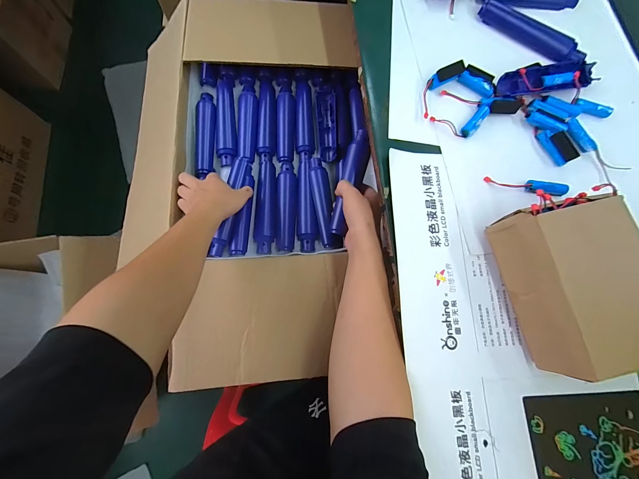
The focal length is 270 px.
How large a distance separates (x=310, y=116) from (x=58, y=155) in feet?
3.663

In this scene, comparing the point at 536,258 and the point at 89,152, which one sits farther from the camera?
the point at 89,152

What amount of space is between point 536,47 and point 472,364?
45.1 cm

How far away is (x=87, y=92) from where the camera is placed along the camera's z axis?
1.154 metres

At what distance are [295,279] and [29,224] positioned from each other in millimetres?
1071

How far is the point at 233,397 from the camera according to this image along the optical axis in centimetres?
70.9

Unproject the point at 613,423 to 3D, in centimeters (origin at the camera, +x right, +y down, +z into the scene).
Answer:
(31.6, 19.8, 29.3)

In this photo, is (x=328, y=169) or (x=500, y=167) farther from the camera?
(x=328, y=169)

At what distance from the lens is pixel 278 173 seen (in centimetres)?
51.2

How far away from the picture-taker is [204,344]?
0.390m

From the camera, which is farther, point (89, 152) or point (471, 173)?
point (89, 152)

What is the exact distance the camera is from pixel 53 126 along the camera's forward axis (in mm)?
1040

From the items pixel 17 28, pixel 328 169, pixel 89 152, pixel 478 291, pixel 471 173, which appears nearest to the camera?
pixel 478 291

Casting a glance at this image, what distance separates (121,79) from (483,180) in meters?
1.368

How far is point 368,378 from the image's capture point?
0.276 m

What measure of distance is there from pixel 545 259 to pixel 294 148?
1.372ft

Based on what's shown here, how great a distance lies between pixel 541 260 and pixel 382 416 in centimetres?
21.6

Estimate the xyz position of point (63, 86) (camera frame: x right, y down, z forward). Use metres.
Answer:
(-1.019, -0.609, 1.084)

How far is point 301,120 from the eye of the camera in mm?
531

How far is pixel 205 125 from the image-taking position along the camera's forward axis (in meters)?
0.507

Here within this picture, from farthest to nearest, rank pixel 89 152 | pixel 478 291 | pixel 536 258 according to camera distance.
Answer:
pixel 89 152 > pixel 478 291 > pixel 536 258

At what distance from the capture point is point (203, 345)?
390 mm

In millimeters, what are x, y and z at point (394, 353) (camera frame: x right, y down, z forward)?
(79, 120, 287)
